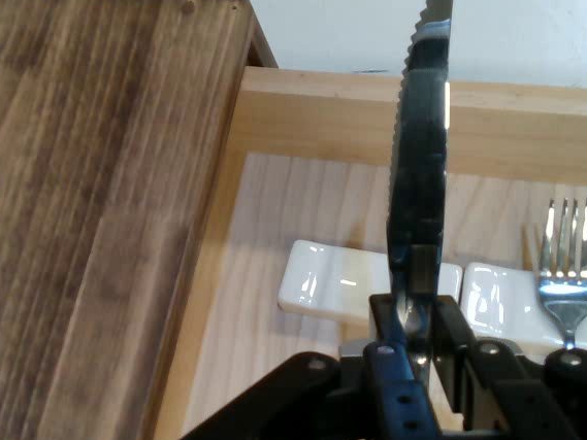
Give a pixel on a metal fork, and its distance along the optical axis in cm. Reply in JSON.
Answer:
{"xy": [567, 270], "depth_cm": 36.1}

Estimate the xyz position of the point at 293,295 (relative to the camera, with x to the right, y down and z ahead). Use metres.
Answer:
(0.000, 0.048, 0.396)

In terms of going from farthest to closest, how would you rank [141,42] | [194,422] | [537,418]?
[194,422] → [141,42] → [537,418]

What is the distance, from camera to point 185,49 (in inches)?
13.80

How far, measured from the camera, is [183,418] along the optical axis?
1.330 feet

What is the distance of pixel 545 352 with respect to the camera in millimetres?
356

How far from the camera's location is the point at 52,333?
1.032 feet

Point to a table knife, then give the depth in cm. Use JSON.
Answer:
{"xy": [421, 149], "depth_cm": 15.5}

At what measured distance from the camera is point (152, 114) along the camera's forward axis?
13.46 inches

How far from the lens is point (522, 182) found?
40.4cm

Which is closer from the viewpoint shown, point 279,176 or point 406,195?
point 406,195

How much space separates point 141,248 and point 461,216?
207mm

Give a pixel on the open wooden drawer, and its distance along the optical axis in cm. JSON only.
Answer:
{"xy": [508, 130], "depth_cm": 34.4}

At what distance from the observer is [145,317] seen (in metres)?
0.307

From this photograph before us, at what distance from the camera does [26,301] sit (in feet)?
1.060

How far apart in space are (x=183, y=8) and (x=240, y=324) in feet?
0.660

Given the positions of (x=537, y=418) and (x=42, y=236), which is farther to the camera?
(x=42, y=236)

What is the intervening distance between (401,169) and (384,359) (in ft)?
0.166

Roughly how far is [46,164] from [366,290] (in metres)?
0.200

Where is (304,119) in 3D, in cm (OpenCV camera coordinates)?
(0.7, -6.2, 37.9)
